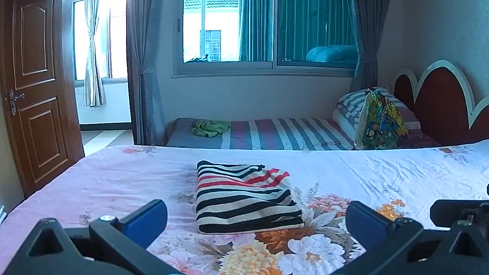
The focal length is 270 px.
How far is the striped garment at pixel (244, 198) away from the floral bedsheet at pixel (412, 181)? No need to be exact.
53 centimetres
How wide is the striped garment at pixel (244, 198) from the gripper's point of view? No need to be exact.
21 centimetres
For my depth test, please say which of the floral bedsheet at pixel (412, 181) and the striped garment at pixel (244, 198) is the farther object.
the floral bedsheet
